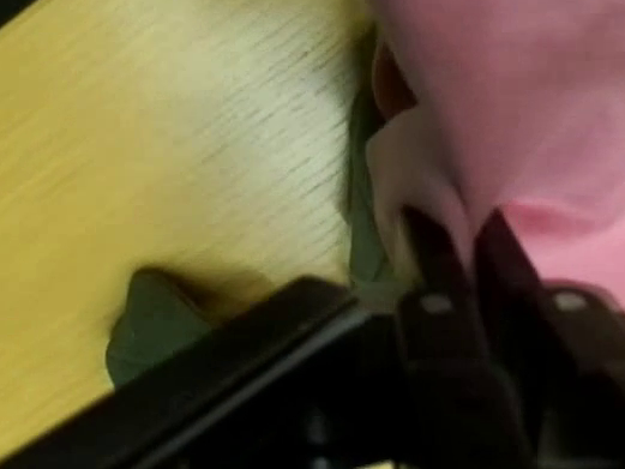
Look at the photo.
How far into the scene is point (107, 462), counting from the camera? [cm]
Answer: Close to 9.2 centimetres.
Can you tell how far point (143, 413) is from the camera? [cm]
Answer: 10.1 centimetres, roughly.
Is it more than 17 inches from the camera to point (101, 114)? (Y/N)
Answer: N
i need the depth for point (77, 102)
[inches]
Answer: Somewhere near 13.4 inches.
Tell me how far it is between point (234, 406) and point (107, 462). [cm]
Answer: ~1.8 centimetres
